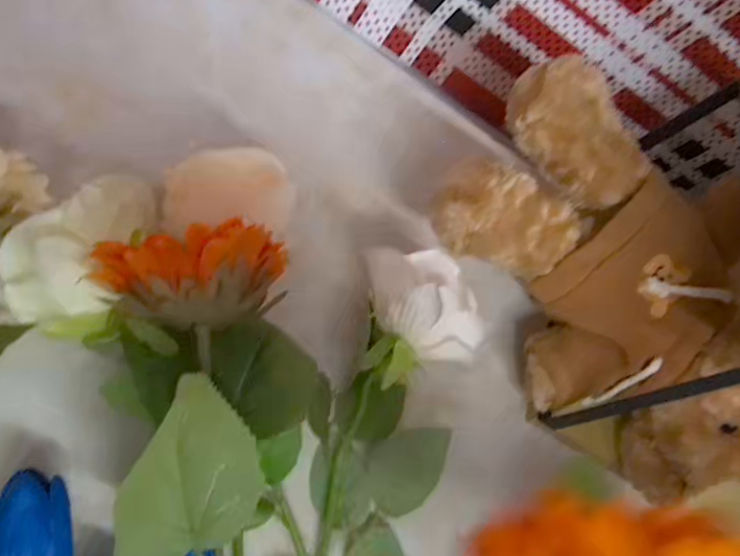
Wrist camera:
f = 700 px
Q1. Moving the orange sunflower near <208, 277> away from the photo's centre by pushing: which side is the pusher on, left or right? Answer in JSON.
A1. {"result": "right"}

Q2. Which way could the white rose near <423, 303> slide in the image and risk hitting the orange sunflower, left or right? Answer in JSON.
A2. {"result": "left"}

Q3. Would pulling the white rose near <423, 303> toward the teddy bear mean dragging it to the left in the image? Answer in JSON.
A3. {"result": "no"}

Q4. Which statement about distance from the camera is true: the teddy bear is nearer or the orange sunflower is nearer? Answer in JSON.
A4. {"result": "the orange sunflower is nearer"}

Q5. Which way should the camera pan to bring the teddy bear to the middle of the frame: left or right? Answer in JSON.
A5. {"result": "right"}

